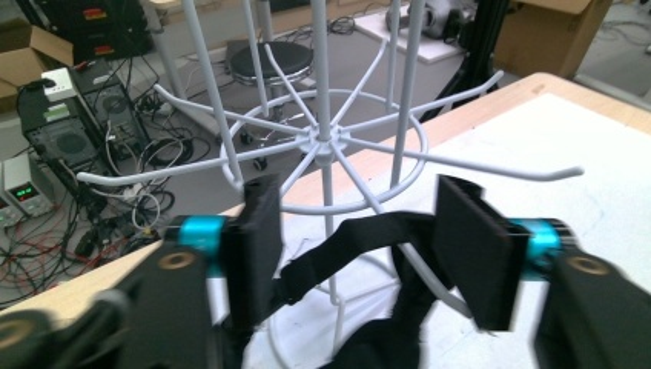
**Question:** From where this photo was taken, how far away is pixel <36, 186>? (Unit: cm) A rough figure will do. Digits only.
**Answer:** 128

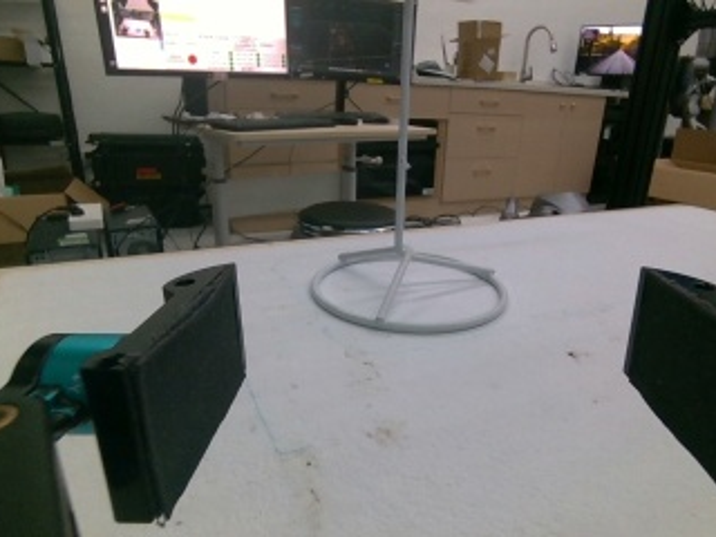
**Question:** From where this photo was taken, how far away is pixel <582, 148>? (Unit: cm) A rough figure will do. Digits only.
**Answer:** 338

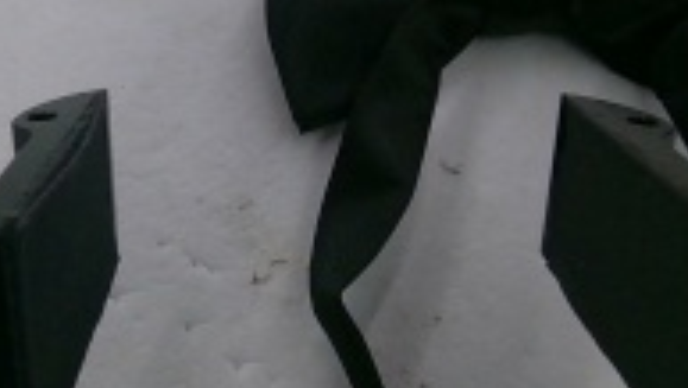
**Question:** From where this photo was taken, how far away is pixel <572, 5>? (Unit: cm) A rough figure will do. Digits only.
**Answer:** 15

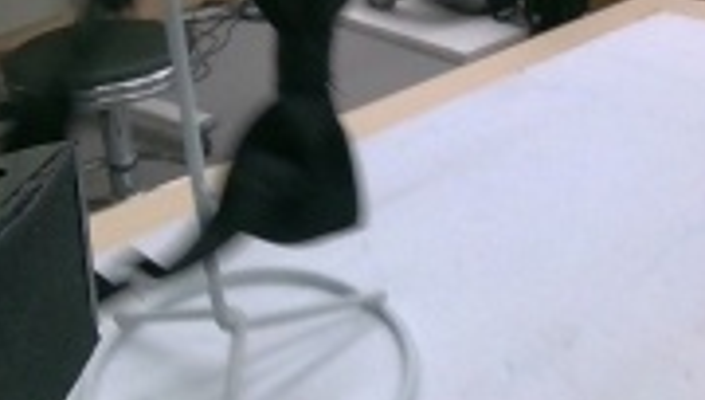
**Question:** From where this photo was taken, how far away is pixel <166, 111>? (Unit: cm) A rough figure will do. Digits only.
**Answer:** 202

